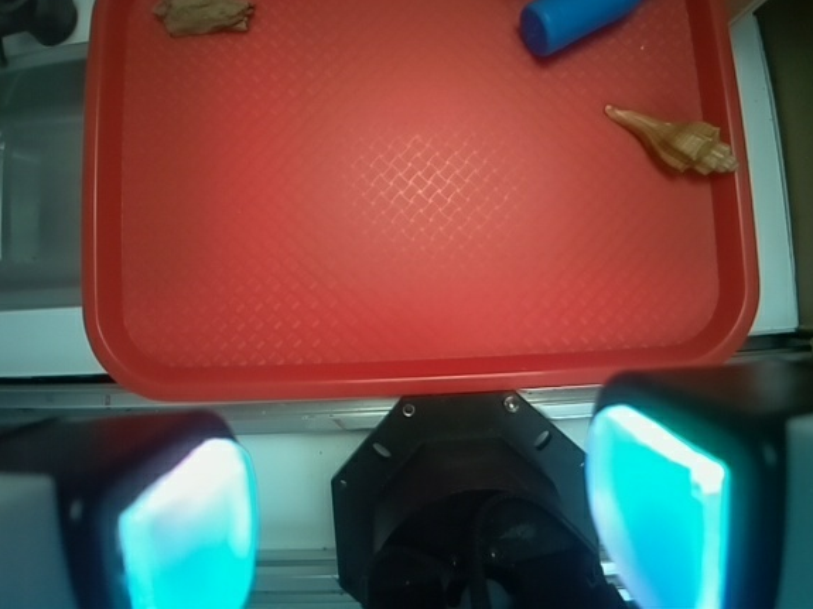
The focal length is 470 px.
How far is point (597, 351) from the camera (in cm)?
30.6
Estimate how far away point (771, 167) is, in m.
0.320
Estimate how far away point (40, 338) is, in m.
0.299
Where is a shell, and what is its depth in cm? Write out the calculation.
Position in the image: (677, 142)
Opposite edges: (666, 165), (673, 122)
Apparent size = sqrt((673 - 666)**2 + (165 - 122)**2) = 44 px
Actual size ~ 2.9 cm
Distance = focal length * actual size / apparent size = 470 * 2.9 / 44 = 31.0 cm
